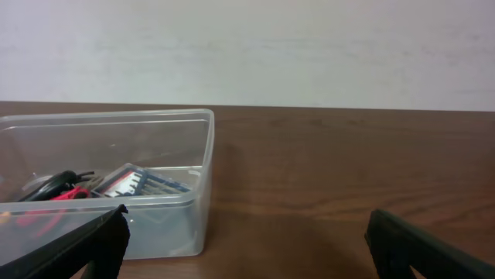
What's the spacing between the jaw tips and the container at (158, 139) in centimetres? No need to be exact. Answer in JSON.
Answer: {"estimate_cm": 32}
